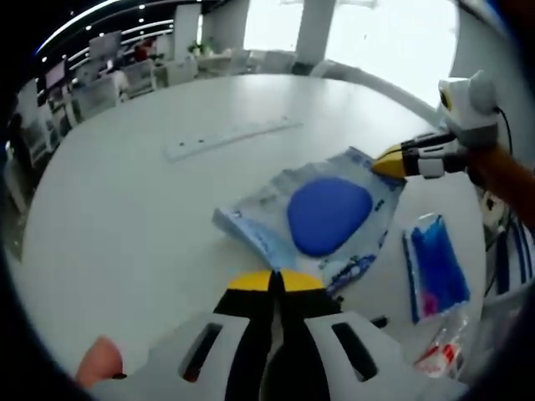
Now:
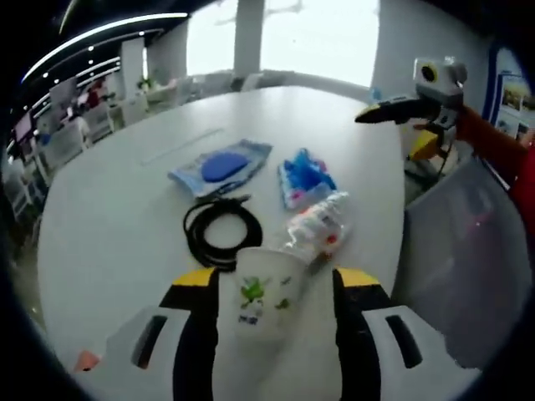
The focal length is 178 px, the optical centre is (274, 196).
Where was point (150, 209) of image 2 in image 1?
[174, 288]
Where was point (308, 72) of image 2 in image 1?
[376, 74]
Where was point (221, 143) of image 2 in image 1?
[309, 150]
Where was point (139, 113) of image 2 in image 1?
[186, 77]
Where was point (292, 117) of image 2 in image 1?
[385, 130]
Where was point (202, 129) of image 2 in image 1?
[273, 116]
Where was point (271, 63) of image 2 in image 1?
[336, 54]
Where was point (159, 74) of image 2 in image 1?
[213, 42]
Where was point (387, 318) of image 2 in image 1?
on the gripper
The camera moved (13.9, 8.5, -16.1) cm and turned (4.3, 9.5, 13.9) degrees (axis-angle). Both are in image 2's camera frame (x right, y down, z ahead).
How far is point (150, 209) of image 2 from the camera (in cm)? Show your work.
In image 1: (174, 288)
Lens distortion: too large to triangulate
Depth ≈ 26.0 cm
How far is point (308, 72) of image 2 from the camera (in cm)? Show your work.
In image 1: (376, 74)
Lens distortion: too large to triangulate
Depth ≈ 206.6 cm
